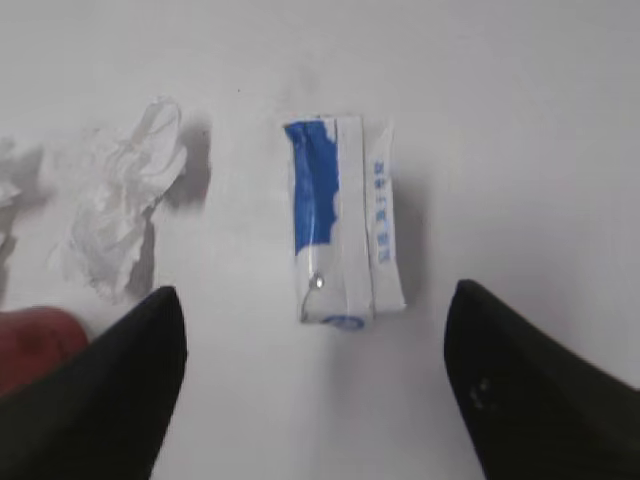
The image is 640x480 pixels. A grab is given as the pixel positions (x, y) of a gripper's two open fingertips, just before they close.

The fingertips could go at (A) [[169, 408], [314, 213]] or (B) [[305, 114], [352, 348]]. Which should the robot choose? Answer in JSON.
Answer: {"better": "B", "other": "finger_hits_object"}

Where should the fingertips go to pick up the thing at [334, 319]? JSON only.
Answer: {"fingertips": [[268, 232], [416, 225]]}

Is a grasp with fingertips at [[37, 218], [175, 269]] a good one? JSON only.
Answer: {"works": true}

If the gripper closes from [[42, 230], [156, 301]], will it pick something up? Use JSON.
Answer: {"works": true}

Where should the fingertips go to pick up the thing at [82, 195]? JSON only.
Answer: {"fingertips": [[40, 199], [183, 292]]}

